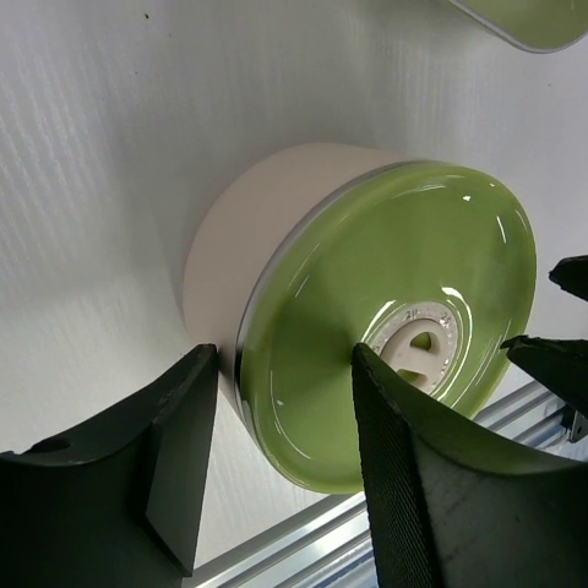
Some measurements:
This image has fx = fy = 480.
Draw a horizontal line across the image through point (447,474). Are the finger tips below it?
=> No.
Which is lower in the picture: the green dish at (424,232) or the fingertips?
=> The fingertips are lower in the picture.
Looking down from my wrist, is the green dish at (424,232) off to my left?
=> no
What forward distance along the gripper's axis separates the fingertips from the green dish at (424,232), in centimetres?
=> To be level with the green dish at (424,232), the gripper must still advance 2.3 cm.
